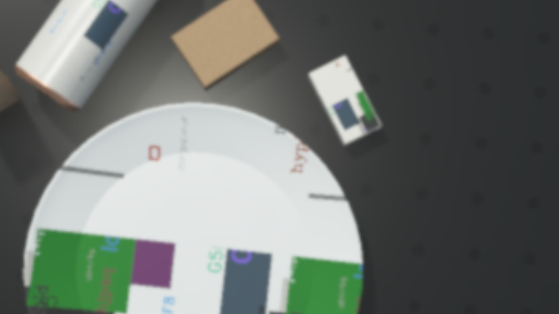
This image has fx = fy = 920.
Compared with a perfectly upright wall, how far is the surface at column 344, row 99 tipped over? 90 deg
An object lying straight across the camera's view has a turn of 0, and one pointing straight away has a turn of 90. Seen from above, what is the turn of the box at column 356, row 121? 63 deg
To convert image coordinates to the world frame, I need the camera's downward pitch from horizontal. 84 deg
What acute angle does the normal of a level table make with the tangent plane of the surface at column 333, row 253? 64 deg
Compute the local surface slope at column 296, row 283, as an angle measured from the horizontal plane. 0 deg
